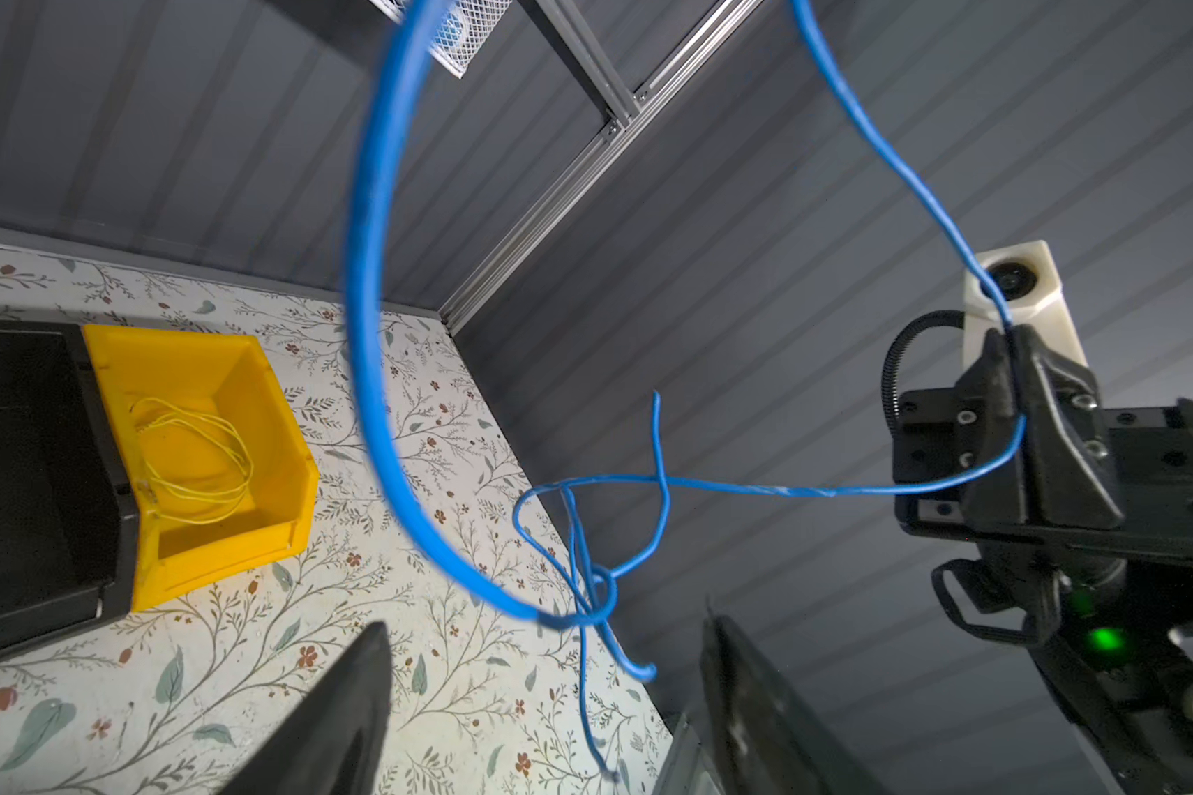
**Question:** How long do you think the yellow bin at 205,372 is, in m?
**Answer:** Approx. 0.182 m

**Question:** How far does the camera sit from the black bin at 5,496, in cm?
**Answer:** Approx. 30.4 cm

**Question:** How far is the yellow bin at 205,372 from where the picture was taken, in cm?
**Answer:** Approx. 41.3 cm

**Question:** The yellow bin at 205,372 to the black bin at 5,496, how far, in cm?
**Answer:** Approx. 14.3 cm

